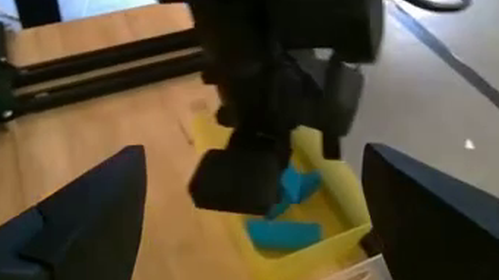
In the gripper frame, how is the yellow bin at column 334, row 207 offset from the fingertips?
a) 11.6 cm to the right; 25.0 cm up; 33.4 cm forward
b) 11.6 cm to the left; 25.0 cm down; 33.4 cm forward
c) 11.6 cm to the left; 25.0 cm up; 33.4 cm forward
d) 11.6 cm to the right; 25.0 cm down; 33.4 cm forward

d)

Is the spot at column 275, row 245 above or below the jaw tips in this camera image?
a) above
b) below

b)

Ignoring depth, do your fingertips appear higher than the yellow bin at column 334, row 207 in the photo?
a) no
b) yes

b)

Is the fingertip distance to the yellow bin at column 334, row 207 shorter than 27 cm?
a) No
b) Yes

a)

